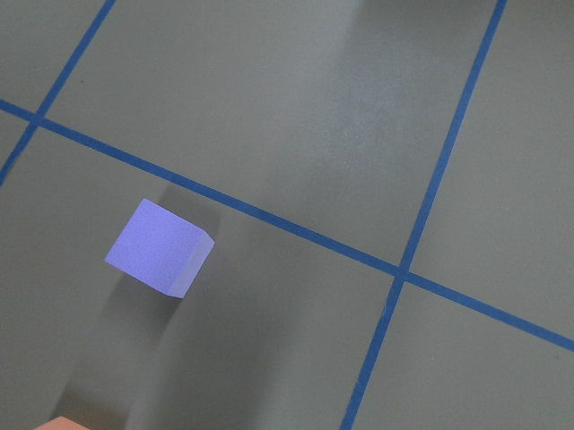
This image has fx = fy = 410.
**What distance separates point (62, 50) from the camera?**
Point (62, 50) sits about 17.7in away.

**Using depth, how far is point (276, 178) from point (62, 50)?**
Close to 10.8in.

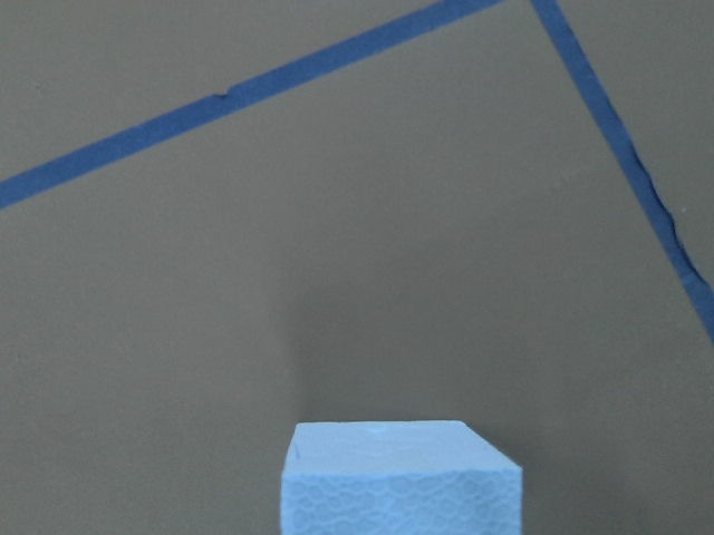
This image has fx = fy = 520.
**What distance separates point (347, 119) from the camera?**
Point (347, 119) sits about 8.2in away.

**Using depth, how far is point (253, 437) from point (305, 368)?**
Close to 1.2in.

